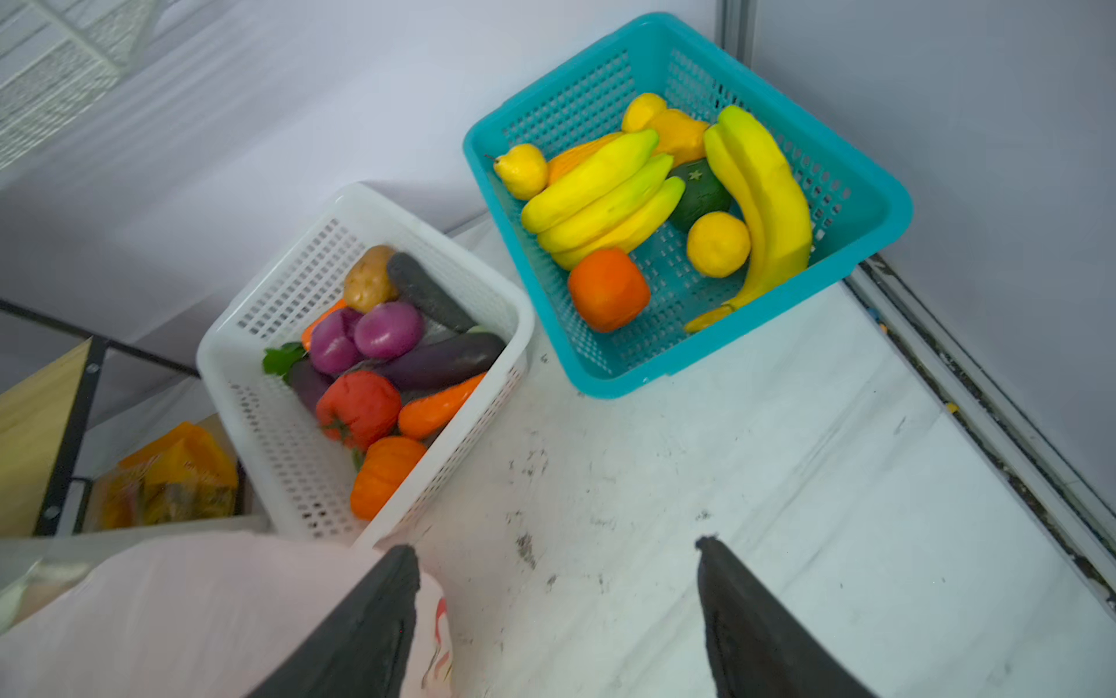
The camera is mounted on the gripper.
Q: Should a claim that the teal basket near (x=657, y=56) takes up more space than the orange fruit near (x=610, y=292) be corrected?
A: No.
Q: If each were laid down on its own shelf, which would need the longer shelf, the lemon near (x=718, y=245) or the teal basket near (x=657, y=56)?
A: The teal basket.
